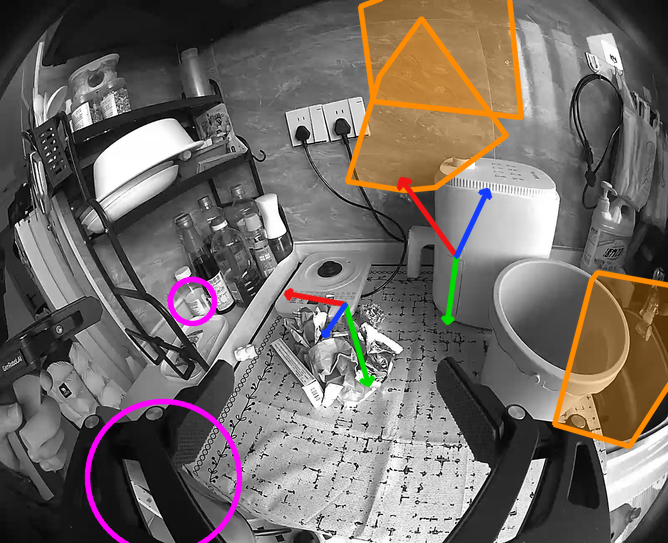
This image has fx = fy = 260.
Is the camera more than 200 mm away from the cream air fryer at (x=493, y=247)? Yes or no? Yes
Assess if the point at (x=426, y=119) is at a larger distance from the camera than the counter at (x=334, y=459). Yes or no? Yes
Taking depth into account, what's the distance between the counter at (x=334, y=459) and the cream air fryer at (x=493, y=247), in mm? 356
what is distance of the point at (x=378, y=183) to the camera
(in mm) 525
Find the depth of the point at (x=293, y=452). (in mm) 299
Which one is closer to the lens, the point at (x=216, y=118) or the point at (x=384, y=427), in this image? point at (x=384, y=427)
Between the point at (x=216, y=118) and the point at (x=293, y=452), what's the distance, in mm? 694
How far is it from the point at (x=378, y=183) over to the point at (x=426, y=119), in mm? 180
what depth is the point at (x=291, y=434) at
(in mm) 323
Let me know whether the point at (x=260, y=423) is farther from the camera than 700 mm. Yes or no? No
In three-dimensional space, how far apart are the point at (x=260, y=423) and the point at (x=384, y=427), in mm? 186
